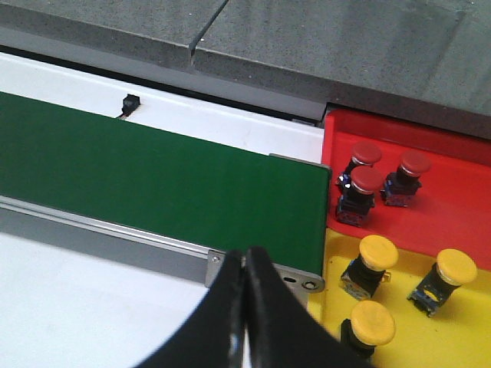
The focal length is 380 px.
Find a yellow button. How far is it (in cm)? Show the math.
Location: (372, 321)
Edges: (351, 323), (394, 323)
Apparent size = 394 − 351 = 43 px
Physical size ≈ 3.6 cm
Distance from the camera = focal length × physical size ÷ apparent size = 380 × 3.6 ÷ 43 = 31.8 cm
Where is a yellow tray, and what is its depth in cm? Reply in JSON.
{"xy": [450, 339], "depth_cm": 39.3}
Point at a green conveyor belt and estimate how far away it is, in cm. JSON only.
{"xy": [215, 195], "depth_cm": 40.6}
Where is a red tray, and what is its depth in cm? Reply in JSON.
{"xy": [447, 215], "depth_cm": 51.6}
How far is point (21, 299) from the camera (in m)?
0.38
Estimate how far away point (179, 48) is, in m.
0.57
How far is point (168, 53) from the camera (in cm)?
58.5
